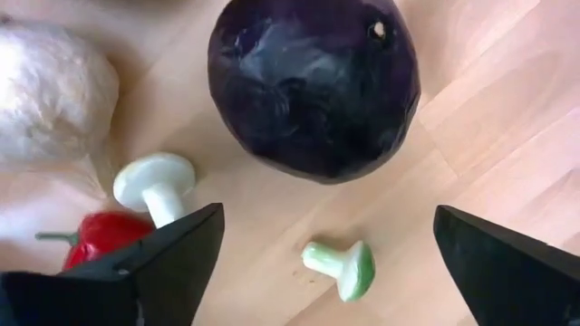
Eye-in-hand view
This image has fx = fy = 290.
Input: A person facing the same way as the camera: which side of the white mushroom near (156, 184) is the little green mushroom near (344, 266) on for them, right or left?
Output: right
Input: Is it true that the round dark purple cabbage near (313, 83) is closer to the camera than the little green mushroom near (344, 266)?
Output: yes
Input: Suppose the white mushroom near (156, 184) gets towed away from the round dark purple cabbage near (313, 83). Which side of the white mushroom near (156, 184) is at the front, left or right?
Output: left
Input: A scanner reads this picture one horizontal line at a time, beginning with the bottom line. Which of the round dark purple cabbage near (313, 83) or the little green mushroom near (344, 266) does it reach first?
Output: the little green mushroom
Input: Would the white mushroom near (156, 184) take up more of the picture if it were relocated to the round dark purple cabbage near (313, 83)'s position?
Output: yes
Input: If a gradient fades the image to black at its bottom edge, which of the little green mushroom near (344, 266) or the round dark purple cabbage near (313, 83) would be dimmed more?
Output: the little green mushroom
